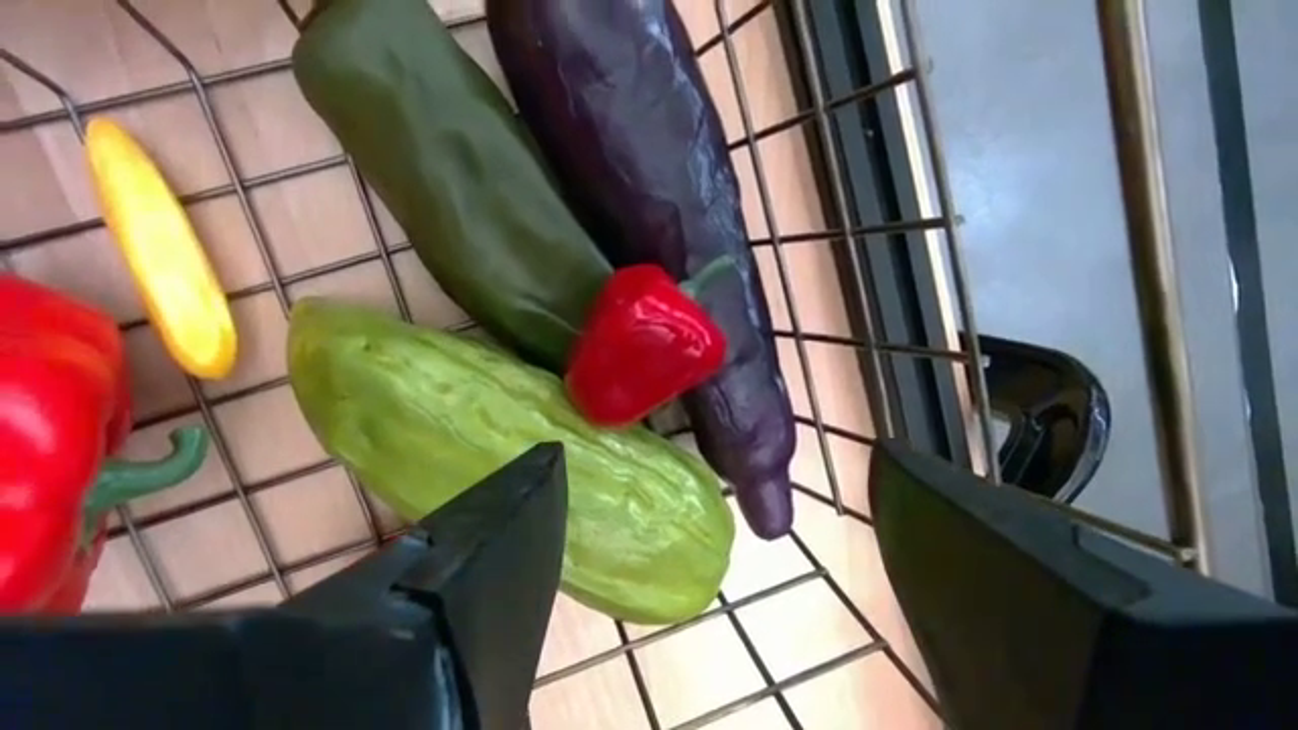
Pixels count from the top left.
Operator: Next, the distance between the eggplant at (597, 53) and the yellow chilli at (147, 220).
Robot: ~11.4 cm
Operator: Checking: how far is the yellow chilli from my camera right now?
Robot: ~15.5 cm
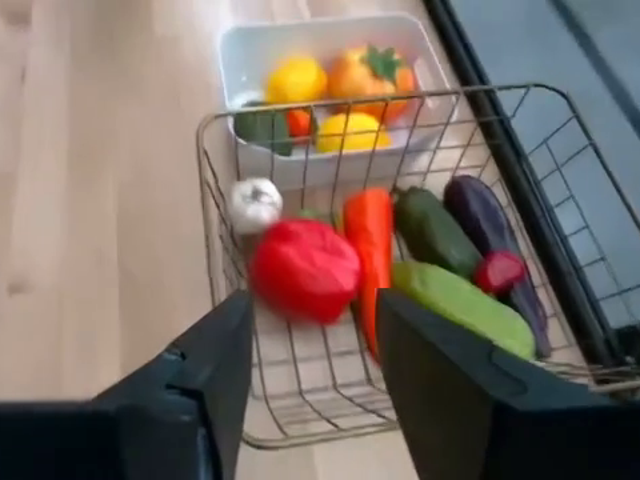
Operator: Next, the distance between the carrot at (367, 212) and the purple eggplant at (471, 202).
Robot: ~9.9 cm
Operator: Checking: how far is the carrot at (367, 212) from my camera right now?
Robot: ~35.6 cm
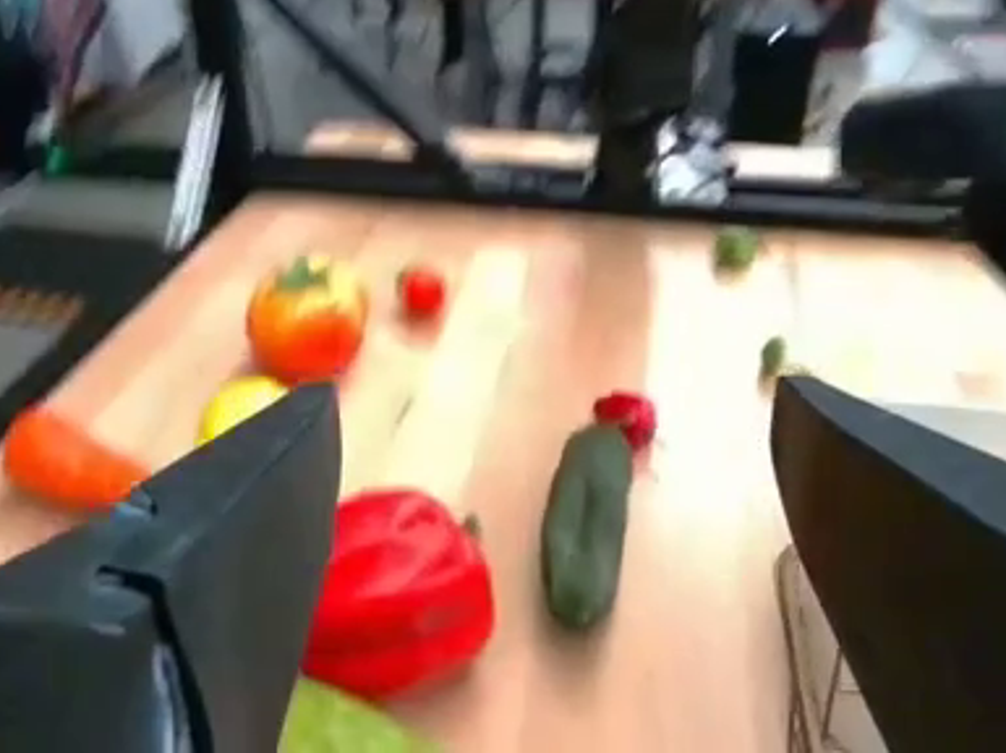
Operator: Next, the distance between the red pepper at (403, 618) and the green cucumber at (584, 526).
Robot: ~10.4 cm
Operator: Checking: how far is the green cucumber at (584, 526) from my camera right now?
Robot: ~39.5 cm
